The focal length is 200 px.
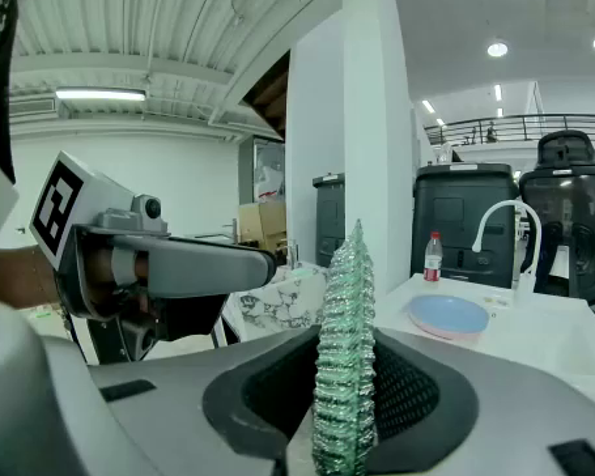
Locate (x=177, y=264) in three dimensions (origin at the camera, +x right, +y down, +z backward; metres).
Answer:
(-0.064, 0.014, -0.101)

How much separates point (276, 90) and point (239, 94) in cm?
50.8

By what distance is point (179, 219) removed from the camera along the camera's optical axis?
3387 millimetres

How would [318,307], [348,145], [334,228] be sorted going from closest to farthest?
[348,145] → [318,307] → [334,228]

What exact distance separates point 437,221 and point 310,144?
1.176 m

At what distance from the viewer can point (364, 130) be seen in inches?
27.56

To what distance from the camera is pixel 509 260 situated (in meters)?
0.626

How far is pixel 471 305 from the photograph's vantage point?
1.588ft

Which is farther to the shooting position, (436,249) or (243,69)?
(243,69)

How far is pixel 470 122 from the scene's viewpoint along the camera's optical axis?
3801 mm

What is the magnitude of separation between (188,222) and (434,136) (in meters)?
6.767

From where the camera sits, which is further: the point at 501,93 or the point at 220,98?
the point at 501,93

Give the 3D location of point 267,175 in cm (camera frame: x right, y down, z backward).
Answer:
(-37.9, -74.9, -237.6)

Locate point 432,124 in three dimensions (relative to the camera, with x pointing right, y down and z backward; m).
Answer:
(3.935, -3.485, -4.543)

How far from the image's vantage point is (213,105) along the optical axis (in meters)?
2.944

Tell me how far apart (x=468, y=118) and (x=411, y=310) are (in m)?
6.596

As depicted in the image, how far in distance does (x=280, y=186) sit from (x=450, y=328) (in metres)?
2.320

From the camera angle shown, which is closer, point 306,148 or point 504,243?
point 504,243

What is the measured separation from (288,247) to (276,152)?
174.5cm

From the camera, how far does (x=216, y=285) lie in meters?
0.106

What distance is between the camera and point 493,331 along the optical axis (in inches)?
14.09

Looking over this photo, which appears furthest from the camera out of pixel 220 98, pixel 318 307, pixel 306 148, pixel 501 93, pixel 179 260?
pixel 501 93

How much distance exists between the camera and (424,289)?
2.181 ft
